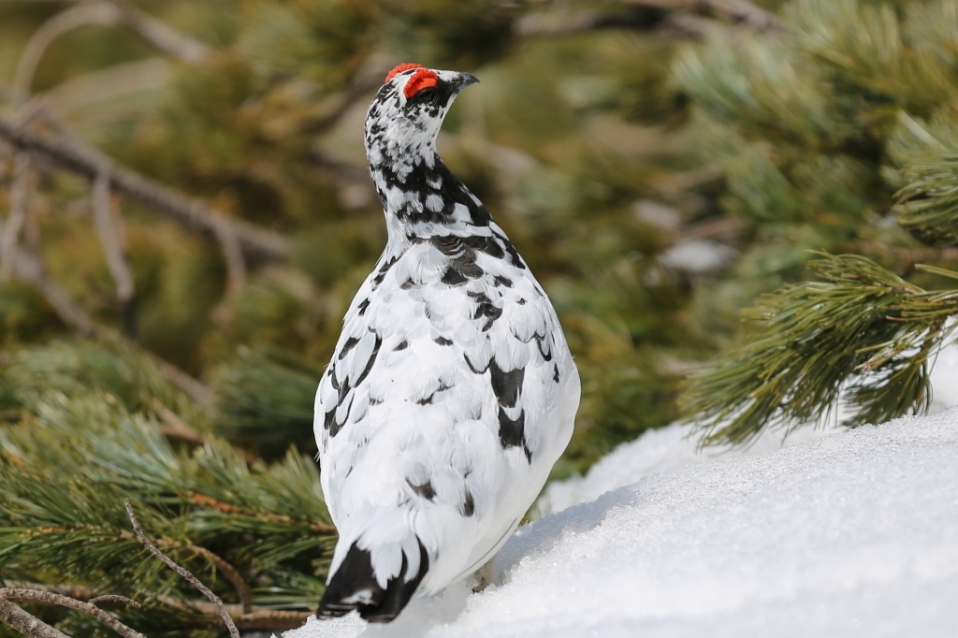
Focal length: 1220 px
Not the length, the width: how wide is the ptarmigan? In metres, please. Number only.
0.152
